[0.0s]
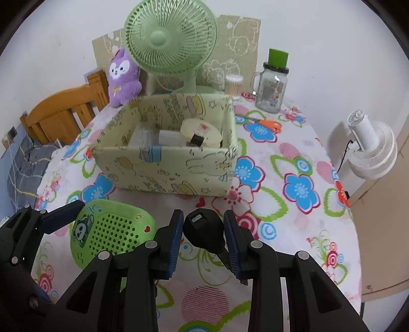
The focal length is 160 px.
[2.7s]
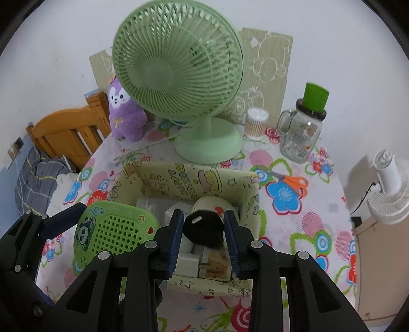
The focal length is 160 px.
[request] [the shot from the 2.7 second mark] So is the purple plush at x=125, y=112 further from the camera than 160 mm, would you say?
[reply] yes
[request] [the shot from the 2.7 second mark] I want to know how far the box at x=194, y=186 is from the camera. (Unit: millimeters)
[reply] 237
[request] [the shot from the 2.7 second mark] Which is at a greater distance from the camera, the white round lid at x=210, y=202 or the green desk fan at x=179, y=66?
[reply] white round lid
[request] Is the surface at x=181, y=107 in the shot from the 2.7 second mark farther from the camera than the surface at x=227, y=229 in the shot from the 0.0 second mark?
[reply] yes
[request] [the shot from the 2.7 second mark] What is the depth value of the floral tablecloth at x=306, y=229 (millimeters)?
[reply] 231
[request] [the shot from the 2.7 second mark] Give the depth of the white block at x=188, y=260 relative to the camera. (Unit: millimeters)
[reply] 169
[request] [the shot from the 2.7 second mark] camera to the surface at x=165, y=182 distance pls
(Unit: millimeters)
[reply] 243
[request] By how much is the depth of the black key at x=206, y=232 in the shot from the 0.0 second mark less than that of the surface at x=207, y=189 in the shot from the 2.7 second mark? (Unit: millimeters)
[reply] 122
